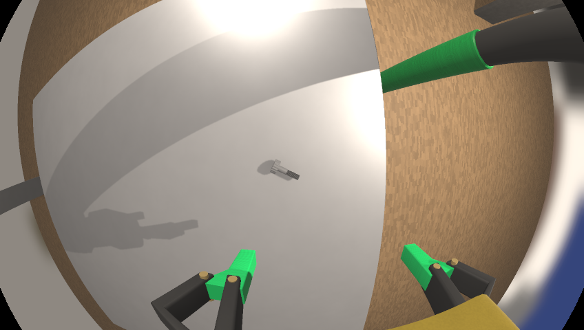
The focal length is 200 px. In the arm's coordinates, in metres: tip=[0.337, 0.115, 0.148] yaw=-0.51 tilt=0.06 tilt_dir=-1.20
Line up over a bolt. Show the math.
Bolt: pixel (283, 170)
Going straight down, the gripper lands at: (306, 180)
Gap right in the picture ≈ -0.032 m
Gap up in the picture ≈ 0.018 m
Picture right, in the arm's axes = (cos(yaw), sin(yaw)) = (cos(-0.51), sin(-0.51)) = (0.873, -0.488)
Picture up, in the arm's axes = (-sin(yaw), cos(yaw)) = (0.488, 0.873)
Move = gap right × picture right + gap up × picture up = -0.032 × (0.873, -0.488) + 0.018 × (0.488, 0.873) = (-0.019, 0.031) m
New position = tip + move = (0.337, 0.115) + (-0.019, 0.031) = (0.318, 0.146) m
Distance to move = √((-0.019)² + 0.031²) = 0.036 m
Lined up already (within 0.02 m)? 0.036 ≥ 0.02, so no
